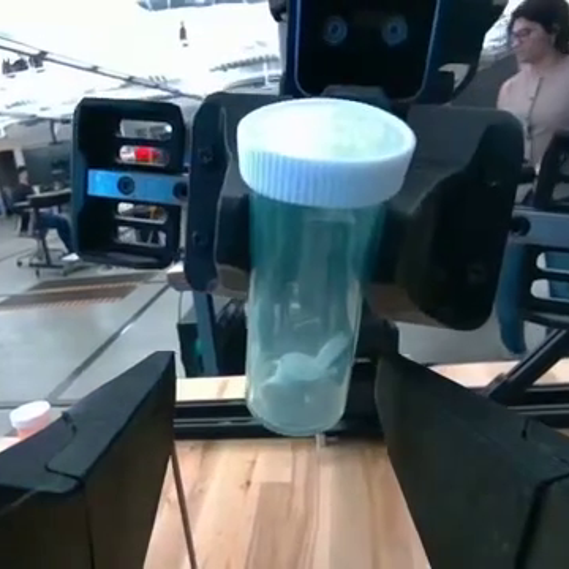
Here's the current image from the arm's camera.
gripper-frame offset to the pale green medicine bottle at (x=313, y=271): Right 0 cm, up 3 cm, back 1 cm
